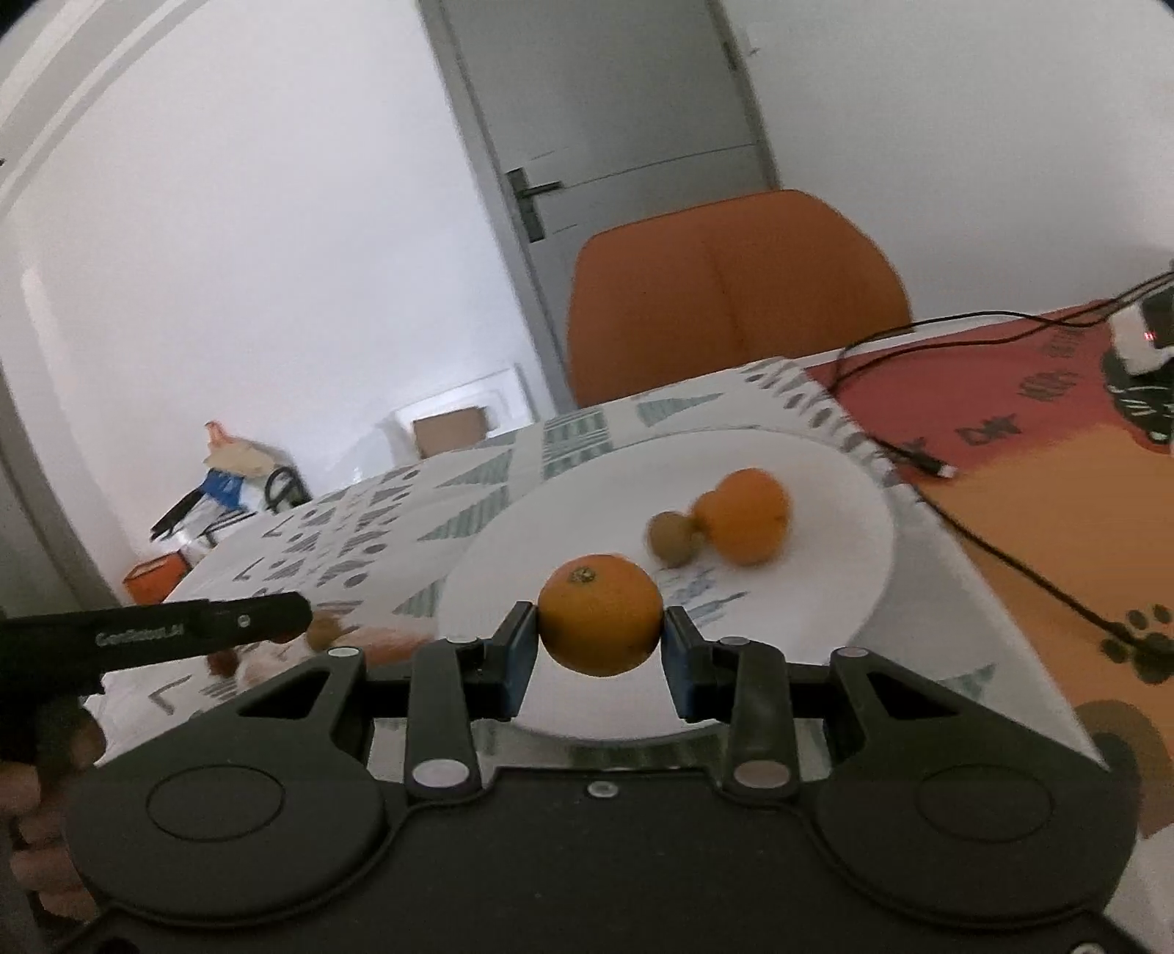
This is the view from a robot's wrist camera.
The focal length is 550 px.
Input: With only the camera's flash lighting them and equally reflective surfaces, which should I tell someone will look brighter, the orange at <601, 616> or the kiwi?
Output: the orange
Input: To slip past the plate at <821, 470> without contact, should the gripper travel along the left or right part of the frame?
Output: left
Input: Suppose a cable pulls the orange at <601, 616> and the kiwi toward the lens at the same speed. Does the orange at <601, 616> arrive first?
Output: yes
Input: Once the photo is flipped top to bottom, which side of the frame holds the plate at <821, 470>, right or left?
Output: right
